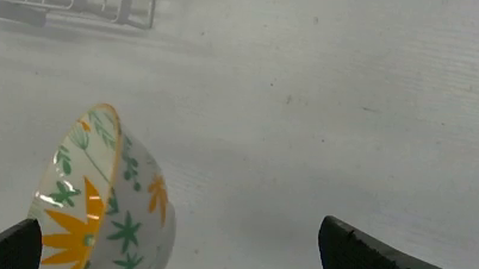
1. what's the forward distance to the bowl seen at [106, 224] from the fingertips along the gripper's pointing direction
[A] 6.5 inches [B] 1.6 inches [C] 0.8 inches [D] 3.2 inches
C
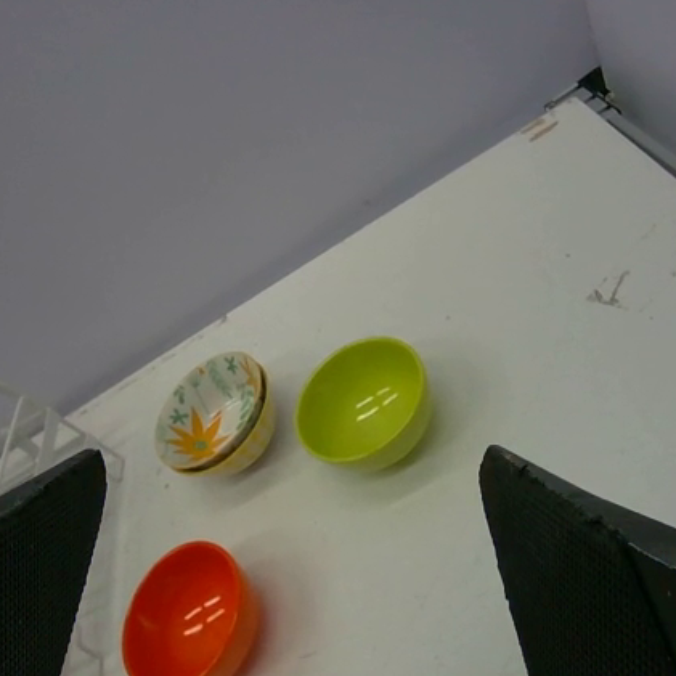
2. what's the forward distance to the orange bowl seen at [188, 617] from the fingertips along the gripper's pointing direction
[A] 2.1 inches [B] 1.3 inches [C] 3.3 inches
C
